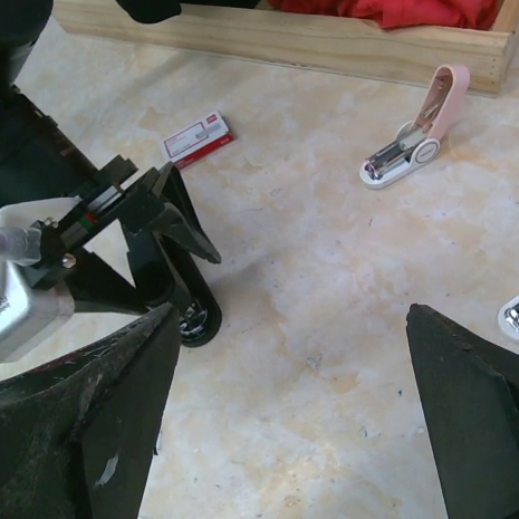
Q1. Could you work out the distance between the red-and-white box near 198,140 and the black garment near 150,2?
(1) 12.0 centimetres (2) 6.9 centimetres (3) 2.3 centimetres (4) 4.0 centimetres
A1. 1

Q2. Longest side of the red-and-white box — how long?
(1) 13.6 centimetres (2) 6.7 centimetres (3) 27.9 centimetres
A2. 2

